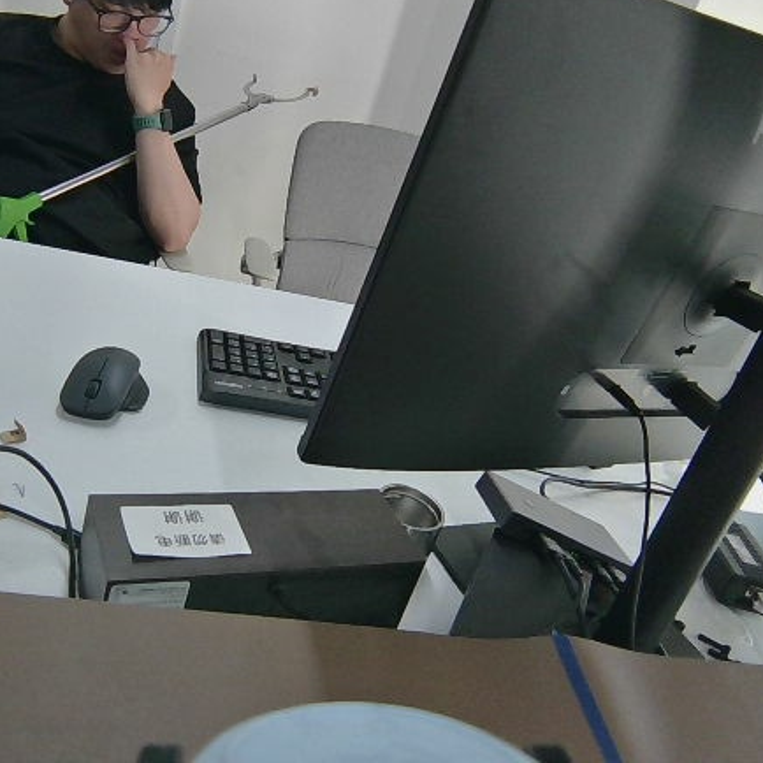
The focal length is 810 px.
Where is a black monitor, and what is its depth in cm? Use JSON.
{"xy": [628, 155], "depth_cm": 45.8}
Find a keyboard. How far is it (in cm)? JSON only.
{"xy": [247, 371], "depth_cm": 84.9}
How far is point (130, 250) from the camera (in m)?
1.439
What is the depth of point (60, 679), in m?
0.374
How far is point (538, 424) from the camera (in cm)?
56.7
